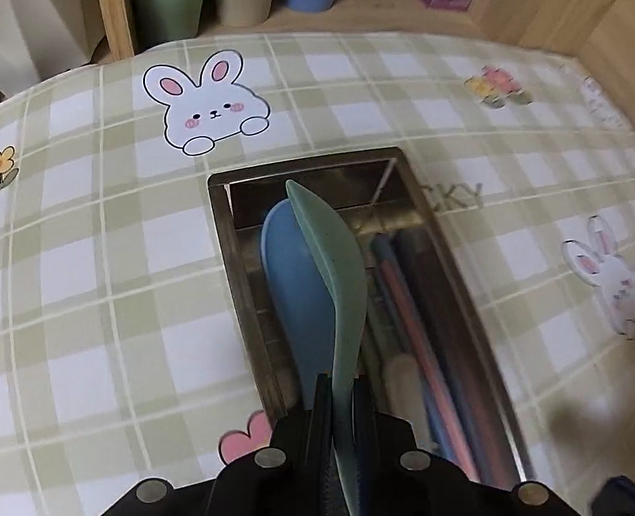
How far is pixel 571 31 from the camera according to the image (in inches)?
13.75

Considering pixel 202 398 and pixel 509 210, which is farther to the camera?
pixel 509 210

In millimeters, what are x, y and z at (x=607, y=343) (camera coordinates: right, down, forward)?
(198, 56, 204)

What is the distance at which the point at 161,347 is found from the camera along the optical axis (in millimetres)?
168

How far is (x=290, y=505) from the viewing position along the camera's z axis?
6.4 centimetres

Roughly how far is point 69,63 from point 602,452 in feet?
1.64

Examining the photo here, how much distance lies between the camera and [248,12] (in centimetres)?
31.2

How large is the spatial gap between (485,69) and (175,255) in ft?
1.06

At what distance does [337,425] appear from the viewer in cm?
10.5

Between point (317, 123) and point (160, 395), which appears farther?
point (317, 123)

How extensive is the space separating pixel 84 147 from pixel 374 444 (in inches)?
9.45

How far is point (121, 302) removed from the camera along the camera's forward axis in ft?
0.57

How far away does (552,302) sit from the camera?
0.21 meters

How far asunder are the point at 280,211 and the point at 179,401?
0.10 m

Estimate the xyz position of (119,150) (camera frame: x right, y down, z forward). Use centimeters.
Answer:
(-12.5, -6.9, 21.3)

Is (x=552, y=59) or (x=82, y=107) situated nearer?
(x=82, y=107)

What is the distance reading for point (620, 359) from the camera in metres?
0.20
